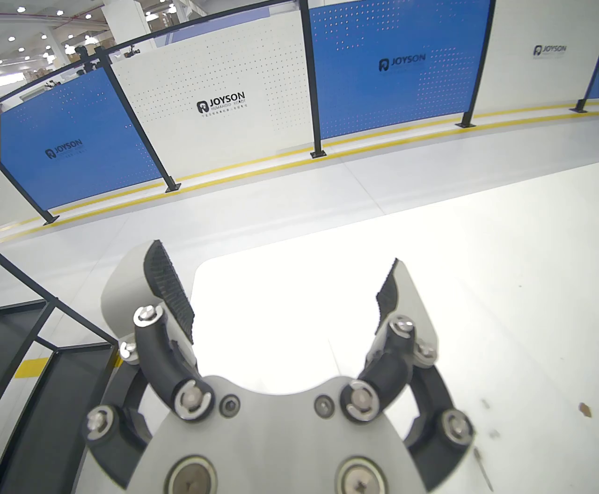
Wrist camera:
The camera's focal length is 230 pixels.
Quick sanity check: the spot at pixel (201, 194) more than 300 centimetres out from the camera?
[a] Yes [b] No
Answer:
[b] No
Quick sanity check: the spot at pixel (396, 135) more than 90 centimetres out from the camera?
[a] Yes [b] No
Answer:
[a] Yes
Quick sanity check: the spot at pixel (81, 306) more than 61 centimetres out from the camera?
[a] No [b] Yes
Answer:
[b] Yes
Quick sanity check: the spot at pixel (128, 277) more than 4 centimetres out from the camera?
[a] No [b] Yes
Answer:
[b] Yes
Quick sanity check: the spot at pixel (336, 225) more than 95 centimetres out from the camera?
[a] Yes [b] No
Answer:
[a] Yes
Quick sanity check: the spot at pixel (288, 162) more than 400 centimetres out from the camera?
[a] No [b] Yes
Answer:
[a] No
